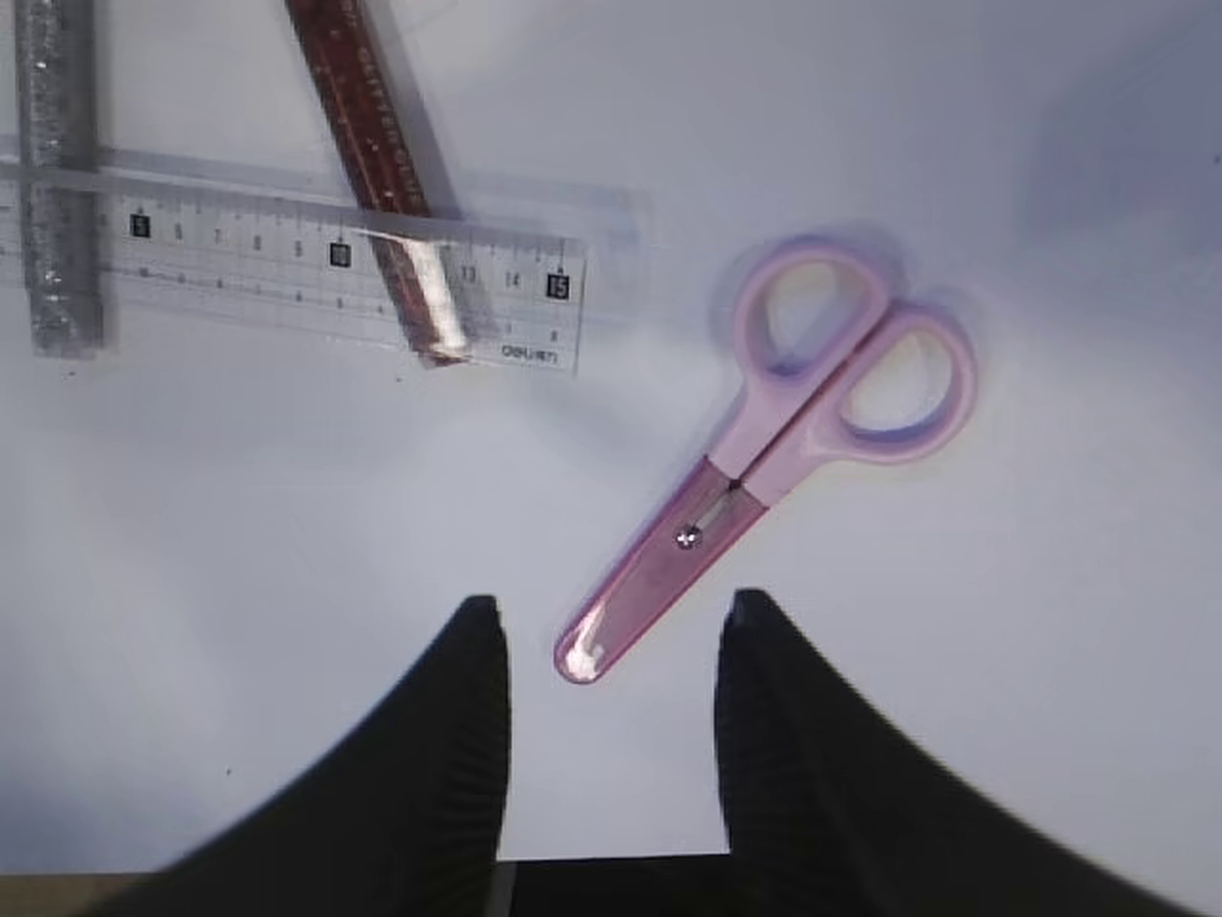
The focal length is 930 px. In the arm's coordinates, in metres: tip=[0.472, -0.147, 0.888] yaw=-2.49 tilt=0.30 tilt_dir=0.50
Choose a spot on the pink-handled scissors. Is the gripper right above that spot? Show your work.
Pink-handled scissors: at (783, 449)
Spot straight below the gripper: (723, 381)
Error right in the image ~ 0.015 m
Error up in the image ~ -0.012 m
Image right, in the arm's axes = (cos(yaw), sin(yaw)) = (cos(-2.49), sin(-2.49)) = (-0.795, -0.606)
Image up, in the arm's axes = (-sin(yaw), cos(yaw)) = (0.606, -0.795)
Move = error right * image right + error up * image up = 0.015 * (-0.795, -0.606) + (-0.012) * (0.606, -0.795) = (-0.019, 0.000) m
New position = tip + move = (0.472, -0.147) + (-0.019, 0.000) = (0.453, -0.147) m
Length of the move = sqrt((-0.019)**2 + 0.000**2) = 0.019 m
Lined up (within 0.02 m)? 0.019 < 0.02, so yes
